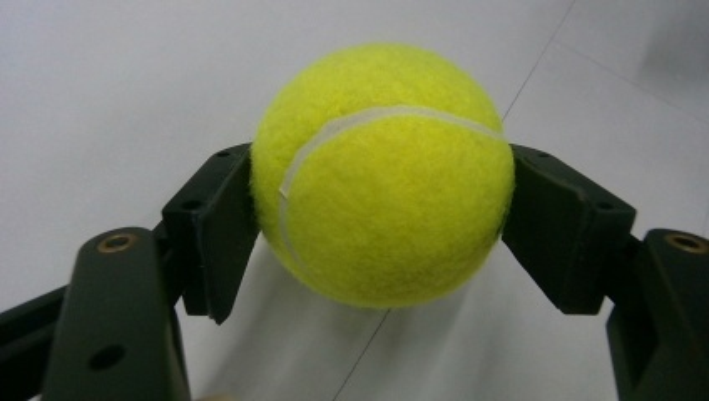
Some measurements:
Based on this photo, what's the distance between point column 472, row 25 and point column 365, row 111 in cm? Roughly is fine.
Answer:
14 cm
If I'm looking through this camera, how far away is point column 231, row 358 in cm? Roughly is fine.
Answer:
11 cm
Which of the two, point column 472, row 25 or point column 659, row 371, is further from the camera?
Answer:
point column 472, row 25
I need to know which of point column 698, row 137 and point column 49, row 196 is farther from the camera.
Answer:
point column 698, row 137
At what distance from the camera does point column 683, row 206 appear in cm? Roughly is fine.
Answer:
15 cm
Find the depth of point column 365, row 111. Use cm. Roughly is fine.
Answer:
8 cm
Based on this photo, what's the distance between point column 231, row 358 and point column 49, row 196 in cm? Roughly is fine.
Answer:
8 cm
